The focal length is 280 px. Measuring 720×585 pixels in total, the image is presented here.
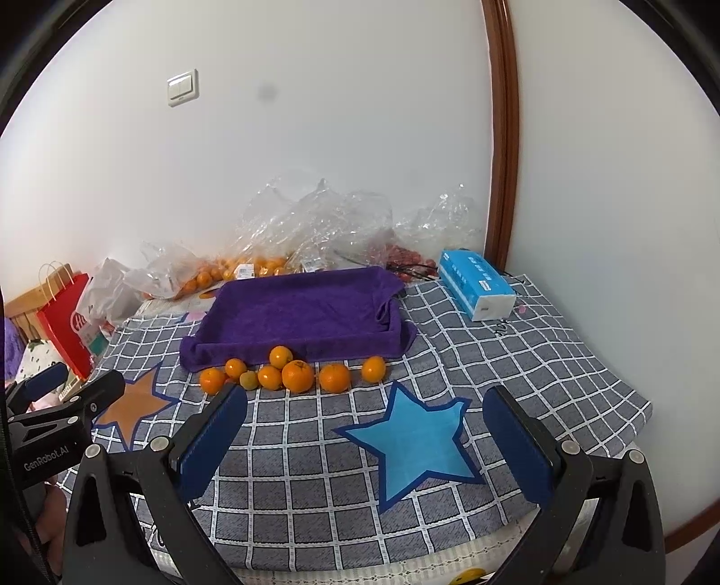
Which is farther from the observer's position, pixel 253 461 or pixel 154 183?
pixel 154 183

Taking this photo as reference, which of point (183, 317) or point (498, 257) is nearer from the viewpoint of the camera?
point (183, 317)

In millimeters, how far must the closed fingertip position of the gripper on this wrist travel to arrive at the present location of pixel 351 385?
240

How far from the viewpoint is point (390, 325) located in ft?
1.385

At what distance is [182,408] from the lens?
12.19 inches

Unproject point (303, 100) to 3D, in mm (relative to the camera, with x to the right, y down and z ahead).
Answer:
(-140, -470, 491)

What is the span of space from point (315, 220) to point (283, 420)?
0.413 m

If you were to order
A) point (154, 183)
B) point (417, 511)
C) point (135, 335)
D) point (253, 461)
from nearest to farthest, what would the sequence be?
point (417, 511)
point (253, 461)
point (135, 335)
point (154, 183)

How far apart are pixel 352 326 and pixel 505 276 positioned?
1.306 feet

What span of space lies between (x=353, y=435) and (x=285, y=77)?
70.6 cm

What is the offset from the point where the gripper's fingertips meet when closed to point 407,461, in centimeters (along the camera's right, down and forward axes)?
(4.4, 12.9, 13.3)

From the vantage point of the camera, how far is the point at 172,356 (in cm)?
40.1

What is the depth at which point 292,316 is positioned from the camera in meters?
0.484

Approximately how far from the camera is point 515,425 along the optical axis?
0.079 m

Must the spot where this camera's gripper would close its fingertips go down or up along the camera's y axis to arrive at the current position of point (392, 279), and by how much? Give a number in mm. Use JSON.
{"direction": "up", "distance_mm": 88}

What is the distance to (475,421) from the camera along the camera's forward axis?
0.939 feet

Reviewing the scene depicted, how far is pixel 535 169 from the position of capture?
0.504 metres

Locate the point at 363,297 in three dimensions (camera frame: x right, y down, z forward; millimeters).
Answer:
(-3, -18, 528)

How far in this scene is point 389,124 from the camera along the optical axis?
21.52 inches

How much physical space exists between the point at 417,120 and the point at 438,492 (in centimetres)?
70.9

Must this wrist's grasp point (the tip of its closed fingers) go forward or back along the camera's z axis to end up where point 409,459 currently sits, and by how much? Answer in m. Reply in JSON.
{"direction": "forward", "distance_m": 0.135}

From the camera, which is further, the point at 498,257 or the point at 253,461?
the point at 498,257

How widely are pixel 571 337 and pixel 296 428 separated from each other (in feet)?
1.613

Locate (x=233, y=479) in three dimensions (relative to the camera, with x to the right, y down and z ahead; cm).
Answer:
(-14.6, 19.0, 23.8)

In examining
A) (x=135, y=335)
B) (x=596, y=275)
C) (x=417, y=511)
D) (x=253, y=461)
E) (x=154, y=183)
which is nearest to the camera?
(x=417, y=511)

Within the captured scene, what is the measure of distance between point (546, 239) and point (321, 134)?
56.9cm

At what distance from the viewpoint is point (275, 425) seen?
12.07 inches
